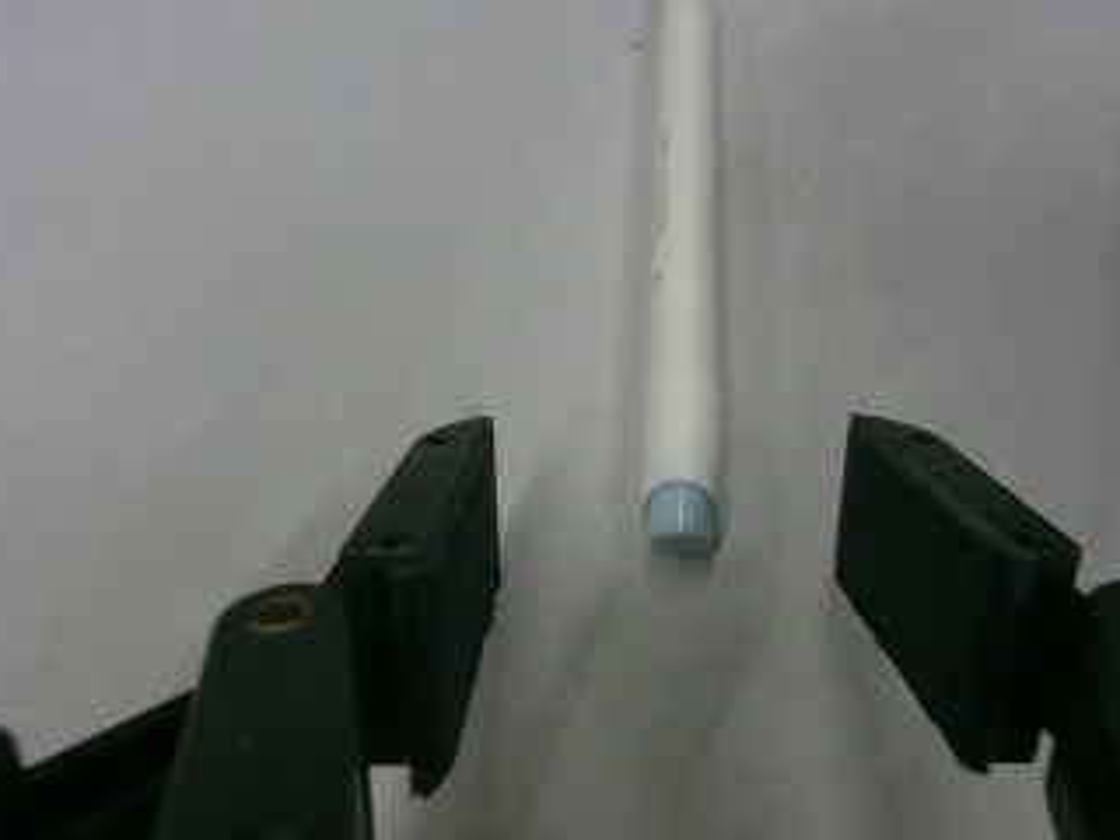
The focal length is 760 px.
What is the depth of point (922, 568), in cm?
8.1
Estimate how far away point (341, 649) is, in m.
0.060
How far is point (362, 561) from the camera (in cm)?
6.7
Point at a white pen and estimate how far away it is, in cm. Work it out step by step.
Location: (684, 393)
Endpoints: (652, 278), (715, 278)
Size in the image = 715 - 652 = 63 px
Actual size ≈ 1.1 cm
Distance from the camera = focal length · actual size / size in the image = 760 · 1.1 / 63 = 13.3 cm
